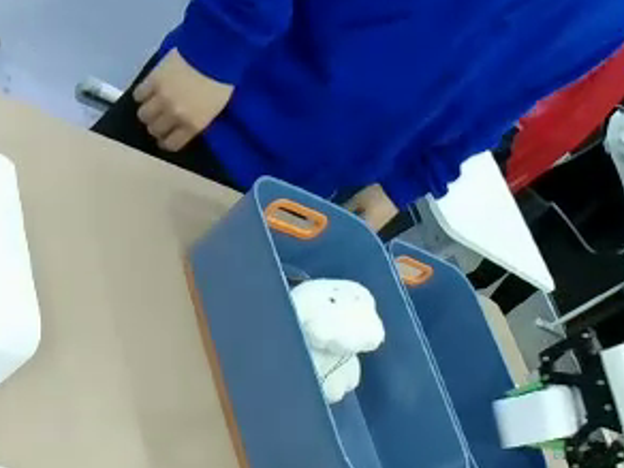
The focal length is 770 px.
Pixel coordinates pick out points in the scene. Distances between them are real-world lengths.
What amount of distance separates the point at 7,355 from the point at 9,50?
209.2 cm

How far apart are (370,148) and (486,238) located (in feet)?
2.409

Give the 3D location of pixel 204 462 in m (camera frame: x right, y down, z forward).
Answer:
(-0.081, 0.167, 0.548)

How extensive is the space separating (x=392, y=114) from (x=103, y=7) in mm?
2259

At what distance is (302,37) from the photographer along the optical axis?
32.06 inches

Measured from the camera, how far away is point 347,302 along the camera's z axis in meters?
0.678

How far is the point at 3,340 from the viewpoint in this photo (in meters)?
0.392

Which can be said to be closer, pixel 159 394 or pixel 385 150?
pixel 159 394

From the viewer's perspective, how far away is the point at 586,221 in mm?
3649

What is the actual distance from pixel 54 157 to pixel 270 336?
232 millimetres

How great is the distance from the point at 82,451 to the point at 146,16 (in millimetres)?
2796

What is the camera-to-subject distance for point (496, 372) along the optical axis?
2.831 feet

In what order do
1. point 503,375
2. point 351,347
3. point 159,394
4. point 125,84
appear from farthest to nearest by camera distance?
1. point 125,84
2. point 503,375
3. point 351,347
4. point 159,394

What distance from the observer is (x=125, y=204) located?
0.654 m

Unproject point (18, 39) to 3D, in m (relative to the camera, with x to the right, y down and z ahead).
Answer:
(-0.928, -0.634, 2.294)

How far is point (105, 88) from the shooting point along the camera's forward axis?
2.467m

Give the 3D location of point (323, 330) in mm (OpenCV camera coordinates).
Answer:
(10, 81, 652)

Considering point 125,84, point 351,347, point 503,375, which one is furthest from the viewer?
point 125,84

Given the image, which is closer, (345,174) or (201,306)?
(201,306)

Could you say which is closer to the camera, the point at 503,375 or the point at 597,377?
the point at 597,377

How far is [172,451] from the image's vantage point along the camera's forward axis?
1.738ft

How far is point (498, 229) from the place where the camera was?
167.7 cm

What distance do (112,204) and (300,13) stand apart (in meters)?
0.309
